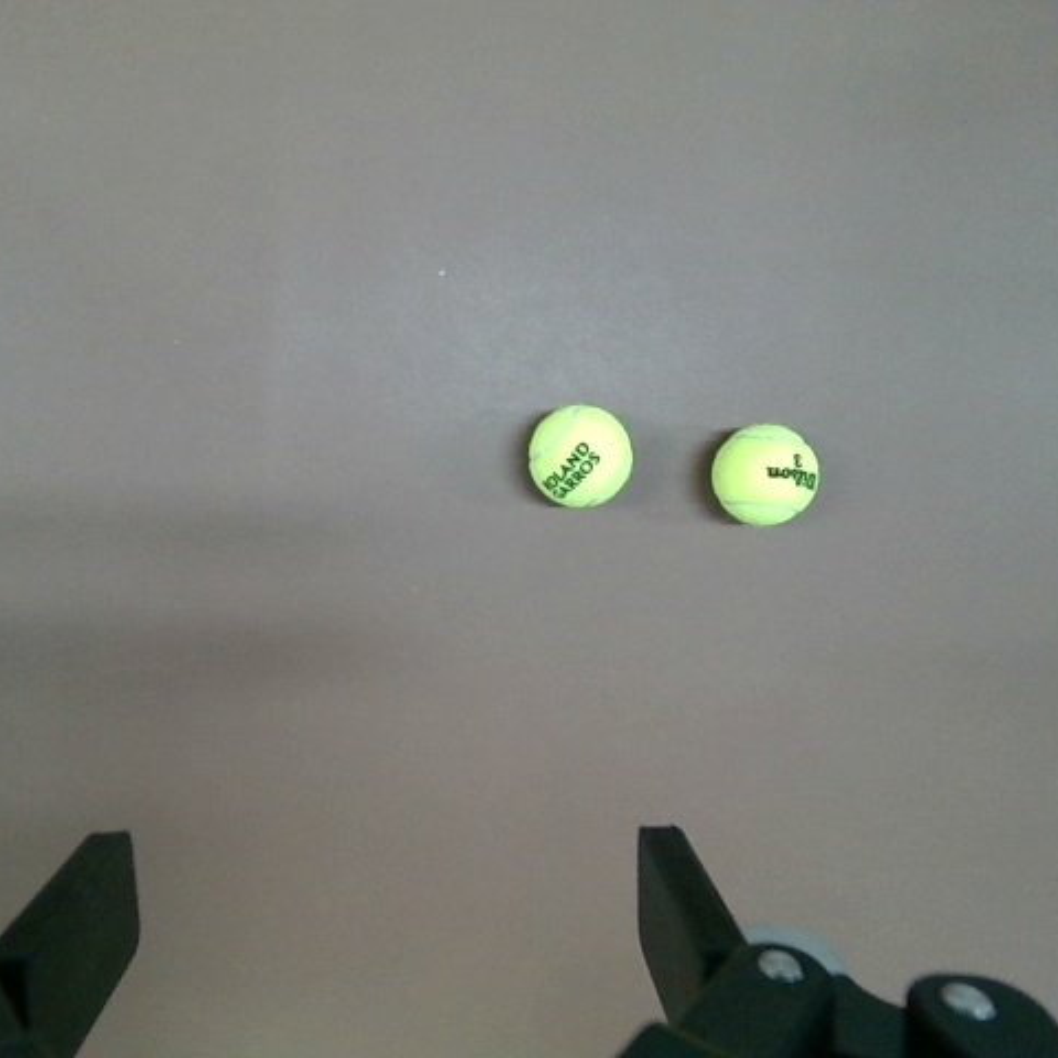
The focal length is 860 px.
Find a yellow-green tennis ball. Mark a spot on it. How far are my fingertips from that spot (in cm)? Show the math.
Where the fingertips would meet: pixel (387, 843), depth ≈ 16.4 cm
Yellow-green tennis ball: pixel (583, 452), depth ≈ 54.5 cm
Forward = object depth − fingertip depth = 54.5 − 16.4 = 38.1 cm
Right of the fingertips ≈ 9.9 cm
Down from the fingertips ≈ -11.0 cm
Straight-line distance = √(forward² + right² + down²) = √(38.1² + 9.9² + (-11.0)²) = 40.9 cm
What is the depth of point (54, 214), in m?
0.557
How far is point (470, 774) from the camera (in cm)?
62.2
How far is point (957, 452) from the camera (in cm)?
62.0
